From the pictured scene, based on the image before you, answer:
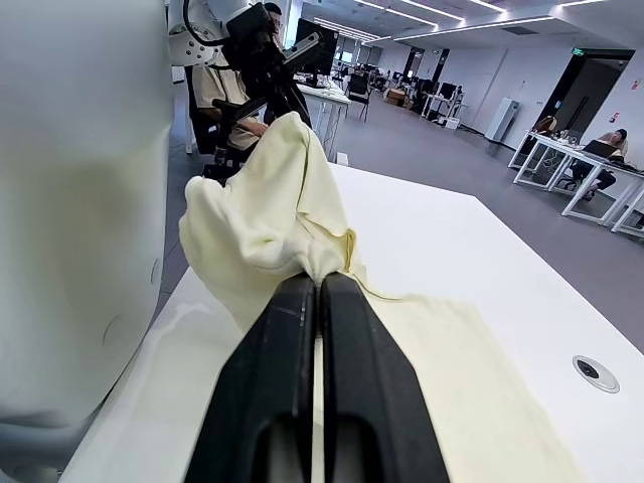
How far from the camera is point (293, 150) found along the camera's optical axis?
0.530 feet

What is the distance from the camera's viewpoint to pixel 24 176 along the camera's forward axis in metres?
0.124

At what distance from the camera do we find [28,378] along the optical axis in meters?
0.147

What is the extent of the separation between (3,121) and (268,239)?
109 millimetres

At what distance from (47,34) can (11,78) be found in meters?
0.027

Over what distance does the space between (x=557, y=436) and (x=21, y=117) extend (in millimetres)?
486

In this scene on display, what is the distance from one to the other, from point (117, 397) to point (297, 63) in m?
0.383

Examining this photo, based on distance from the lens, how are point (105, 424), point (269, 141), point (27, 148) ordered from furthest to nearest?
point (105, 424)
point (269, 141)
point (27, 148)

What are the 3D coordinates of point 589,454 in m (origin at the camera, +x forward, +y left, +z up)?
(0.311, -0.278, -0.202)

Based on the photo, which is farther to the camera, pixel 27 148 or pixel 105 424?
pixel 105 424

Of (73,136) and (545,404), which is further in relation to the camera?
(545,404)

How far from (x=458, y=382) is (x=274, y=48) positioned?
1.398ft

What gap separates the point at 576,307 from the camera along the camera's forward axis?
55.1 cm

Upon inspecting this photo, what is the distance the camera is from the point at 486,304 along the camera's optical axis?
1.638ft

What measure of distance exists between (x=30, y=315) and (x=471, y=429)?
0.351 m

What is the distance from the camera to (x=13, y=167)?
0.119 metres

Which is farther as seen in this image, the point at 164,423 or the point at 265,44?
the point at 265,44

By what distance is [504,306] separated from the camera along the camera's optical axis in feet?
1.660

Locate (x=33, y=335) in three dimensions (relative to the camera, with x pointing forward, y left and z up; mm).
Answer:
(142, 134, -36)

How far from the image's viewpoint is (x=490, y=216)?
2.806 ft

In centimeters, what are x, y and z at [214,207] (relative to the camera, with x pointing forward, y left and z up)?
(12.1, 4.2, 2.0)

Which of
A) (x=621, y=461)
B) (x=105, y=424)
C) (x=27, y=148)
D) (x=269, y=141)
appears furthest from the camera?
(x=621, y=461)

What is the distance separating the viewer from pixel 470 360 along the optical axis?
0.380 meters
